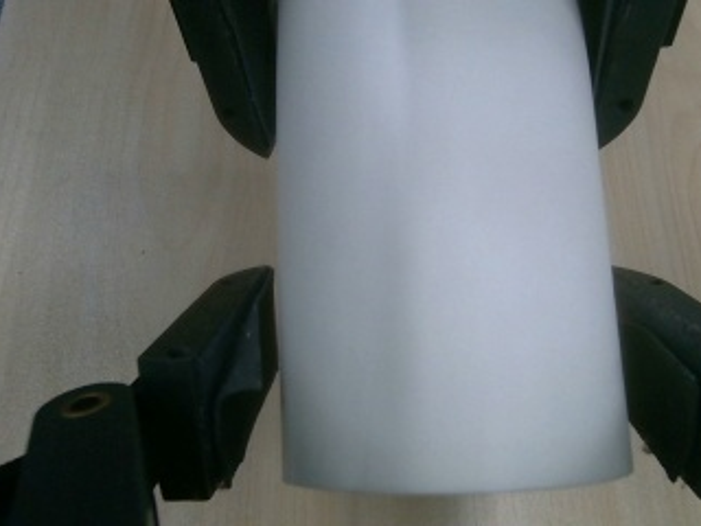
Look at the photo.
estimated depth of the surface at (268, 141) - 10.2 cm
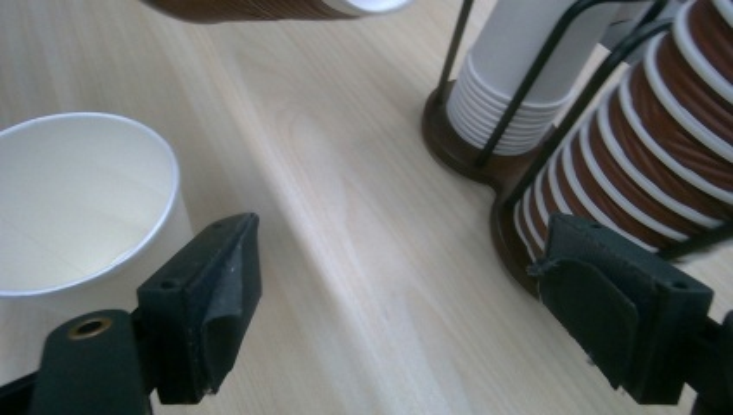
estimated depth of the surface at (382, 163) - 26.9 cm
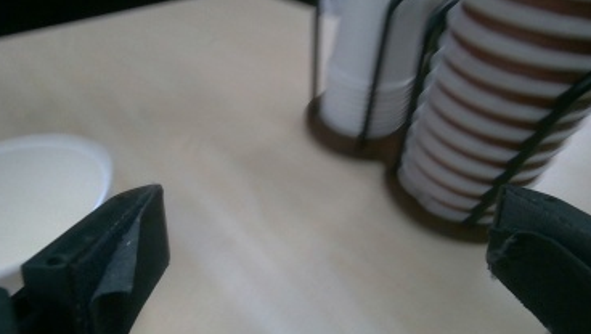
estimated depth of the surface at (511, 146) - 19.2 cm
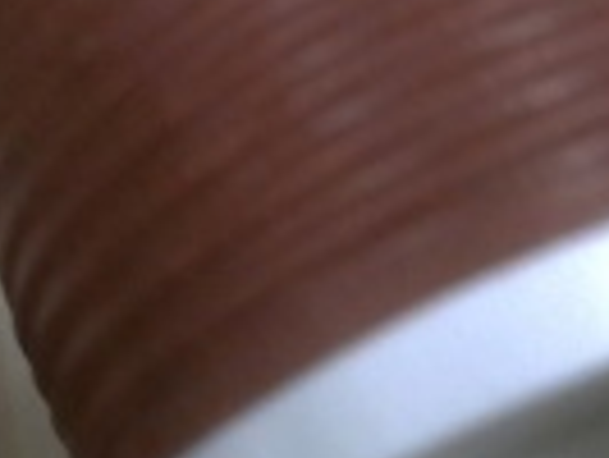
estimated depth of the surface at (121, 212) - 6.7 cm
